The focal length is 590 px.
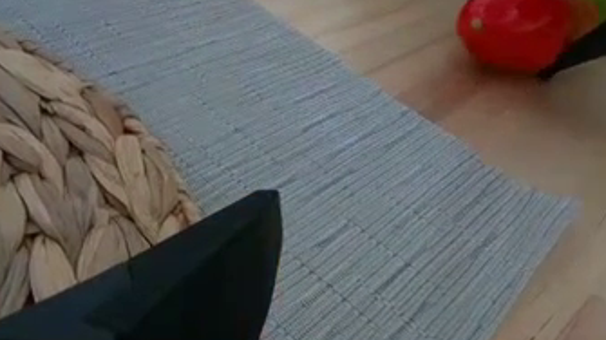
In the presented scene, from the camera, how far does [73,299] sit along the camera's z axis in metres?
0.07

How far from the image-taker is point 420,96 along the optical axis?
320 mm

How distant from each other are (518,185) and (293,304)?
0.439ft

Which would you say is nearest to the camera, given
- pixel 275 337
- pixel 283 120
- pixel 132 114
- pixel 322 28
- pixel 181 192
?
pixel 275 337

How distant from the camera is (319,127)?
286 millimetres

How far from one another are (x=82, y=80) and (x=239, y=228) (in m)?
0.20

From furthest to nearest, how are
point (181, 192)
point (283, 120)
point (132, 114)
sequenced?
point (283, 120) > point (132, 114) > point (181, 192)

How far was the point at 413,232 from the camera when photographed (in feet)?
0.81

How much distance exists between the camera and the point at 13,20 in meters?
0.30

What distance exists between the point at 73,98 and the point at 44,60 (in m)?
0.03

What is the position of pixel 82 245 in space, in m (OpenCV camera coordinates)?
(-0.068, 0.023, 0.204)

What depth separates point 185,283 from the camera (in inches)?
2.96

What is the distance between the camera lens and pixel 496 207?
0.27 m

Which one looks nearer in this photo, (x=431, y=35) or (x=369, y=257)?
(x=369, y=257)

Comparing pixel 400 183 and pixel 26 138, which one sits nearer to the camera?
pixel 26 138

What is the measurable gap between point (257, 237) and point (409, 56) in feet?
0.90

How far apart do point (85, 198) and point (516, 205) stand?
182 millimetres

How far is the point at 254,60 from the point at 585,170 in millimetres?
188

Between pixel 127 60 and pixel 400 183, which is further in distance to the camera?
pixel 127 60

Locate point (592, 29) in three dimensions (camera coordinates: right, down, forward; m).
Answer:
(0.171, -0.083, 0.318)

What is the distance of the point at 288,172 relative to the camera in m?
0.26

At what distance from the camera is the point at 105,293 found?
0.237 feet

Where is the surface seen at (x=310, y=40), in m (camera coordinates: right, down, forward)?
(0.005, -0.075, 0.341)
